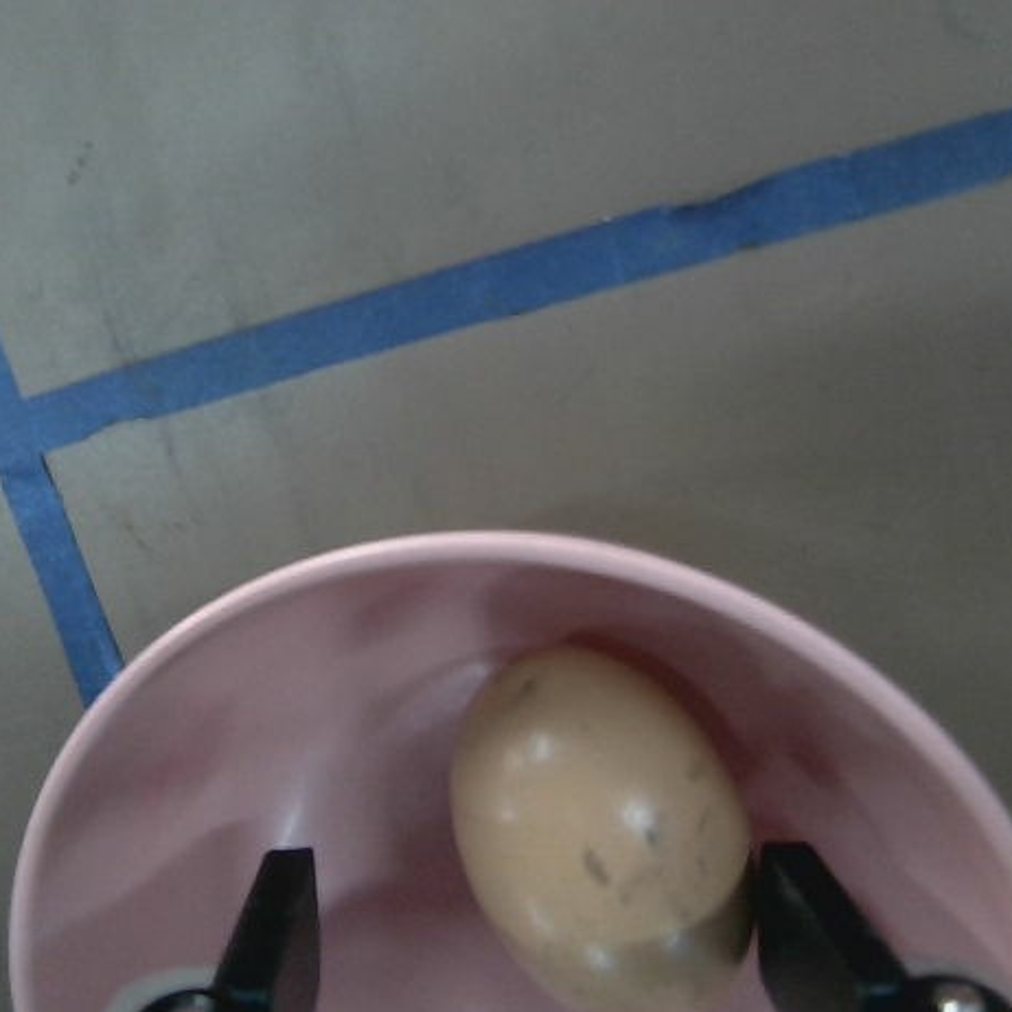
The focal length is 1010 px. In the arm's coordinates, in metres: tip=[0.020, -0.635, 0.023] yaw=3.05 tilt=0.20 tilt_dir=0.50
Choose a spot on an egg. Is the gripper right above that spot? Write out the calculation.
Egg: pixel (605, 833)
Spot straight below the gripper: (533, 893)
Gap right in the picture ≈ 0.011 m
Gap up in the picture ≈ 0.021 m
Picture right, in the arm's axes = (cos(yaw), sin(yaw)) = (cos(3.05), sin(3.05)) = (-0.996, 0.091)
Picture up, in the arm's axes = (-sin(yaw), cos(yaw)) = (-0.091, -0.996)
Move = gap right × picture right + gap up × picture up = 0.011 × (-0.996, 0.091) + 0.021 × (-0.091, -0.996) = (-0.013, -0.020) m
Target = tip + move = (0.020, -0.635) + (-0.013, -0.020) = (0.007, -0.655) m
Length of the move = √((-0.013)² + (-0.020)²) = 0.024 m
Lined up (within 0.02 m)? 0.024 ≥ 0.02, so no
